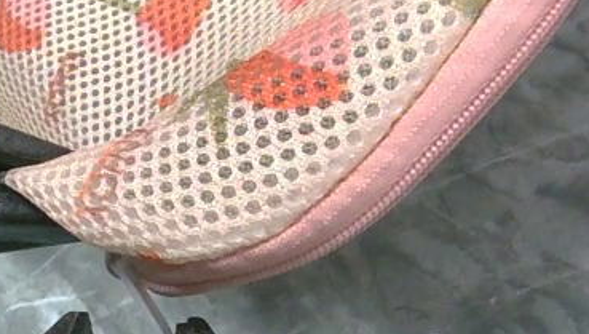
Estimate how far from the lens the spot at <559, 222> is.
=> around 19.2 cm
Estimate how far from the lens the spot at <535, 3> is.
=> around 11.3 cm
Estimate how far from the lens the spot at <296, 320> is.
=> around 21.8 cm
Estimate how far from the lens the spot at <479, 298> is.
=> around 19.6 cm
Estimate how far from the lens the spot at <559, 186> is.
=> around 19.5 cm
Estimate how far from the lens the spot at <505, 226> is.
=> around 19.8 cm
